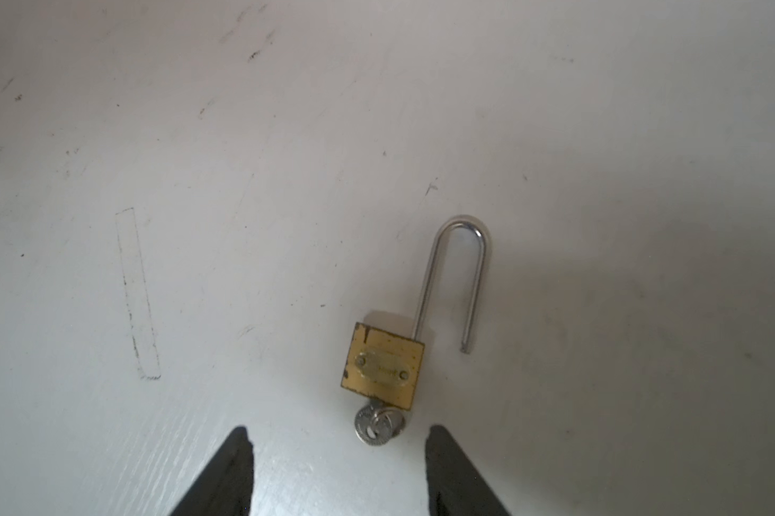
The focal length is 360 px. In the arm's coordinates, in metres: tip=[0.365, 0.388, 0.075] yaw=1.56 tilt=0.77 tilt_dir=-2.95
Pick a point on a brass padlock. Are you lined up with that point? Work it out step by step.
Brass padlock: pixel (385, 356)
Going straight down, the gripper lands at: (362, 412)
Error right in the picture ≈ 0.011 m
Error up in the picture ≈ 0.021 m
Picture right, in the arm's axes = (cos(yaw), sin(yaw)) = (cos(1.56), sin(1.56)) = (0.011, 1.000)
Picture up, in the arm's axes = (-sin(yaw), cos(yaw)) = (-1.000, 0.011)
Move = error right * picture right + error up * picture up = 0.011 * (0.011, 1.000) + 0.021 * (-1.000, 0.011) = (-0.021, 0.011) m
Target = tip + move = (0.365, 0.388) + (-0.021, 0.011) = (0.344, 0.399) m
Distance to move = sqrt((-0.021)^2 + 0.011^2) = 0.024 m
Lined up (within 0.02 m)? 0.024 >= 0.02, so no
